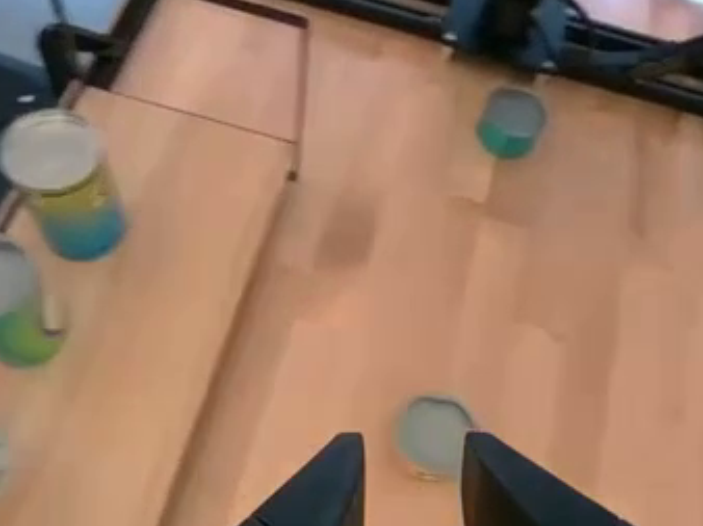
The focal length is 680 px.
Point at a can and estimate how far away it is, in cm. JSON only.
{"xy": [46, 146], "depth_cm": 46.3}
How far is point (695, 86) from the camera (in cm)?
72.6
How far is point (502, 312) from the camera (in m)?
0.61
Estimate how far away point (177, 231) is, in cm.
55.8
